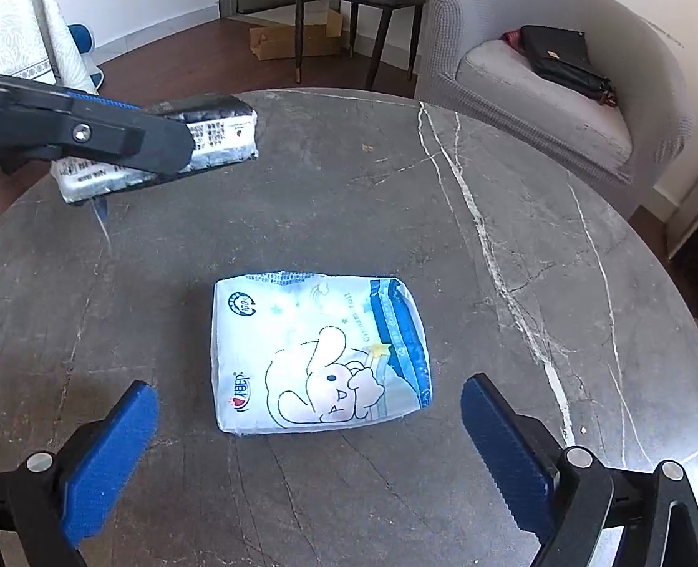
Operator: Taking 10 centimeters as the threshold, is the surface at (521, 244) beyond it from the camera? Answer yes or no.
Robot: Yes.
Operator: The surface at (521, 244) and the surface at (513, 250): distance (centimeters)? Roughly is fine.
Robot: About 1 centimeter.
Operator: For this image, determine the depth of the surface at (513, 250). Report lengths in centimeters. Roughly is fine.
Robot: 20 centimeters.
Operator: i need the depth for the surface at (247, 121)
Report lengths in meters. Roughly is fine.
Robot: 0.12 meters or so.
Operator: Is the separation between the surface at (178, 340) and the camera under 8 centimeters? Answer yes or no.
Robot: No.
